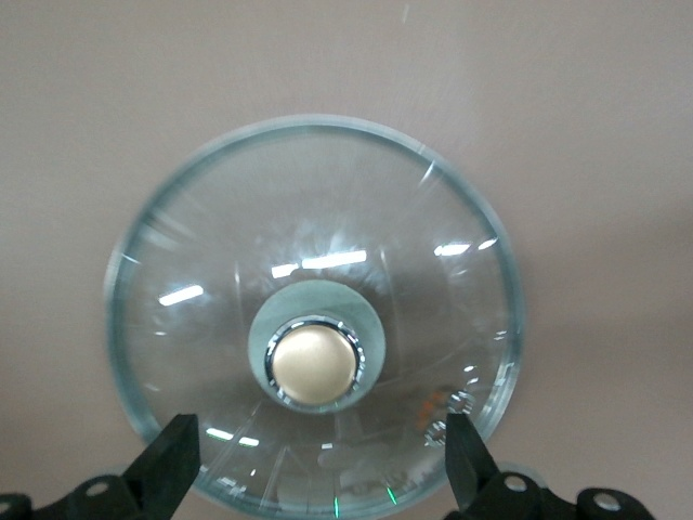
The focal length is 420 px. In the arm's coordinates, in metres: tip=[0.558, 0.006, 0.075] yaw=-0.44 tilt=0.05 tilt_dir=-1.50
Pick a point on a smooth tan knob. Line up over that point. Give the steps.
Smooth tan knob: at (314, 360)
Going straight down, the gripper lands at: (325, 396)
Offset right in the picture ~ -0.004 m
Offset up in the picture ~ 0.016 m
Picture right, in the arm's axes = (cos(yaw), sin(yaw)) = (cos(-0.44), sin(-0.44)) = (0.905, -0.426)
Picture up, in the arm's axes = (-sin(yaw), cos(yaw)) = (0.426, 0.905)
Move = offset right * picture right + offset up * picture up = -0.004 * (0.905, -0.426) + 0.016 * (0.426, 0.905) = (0.003, 0.016) m
Goal = tip + move = (0.558, 0.006) + (0.003, 0.016) = (0.561, 0.022) m
Distance to move = sqrt(0.003**2 + 0.016**2) = 0.016 m
Lined up before the move (within 0.02 m)? 0.016 < 0.02, so yes
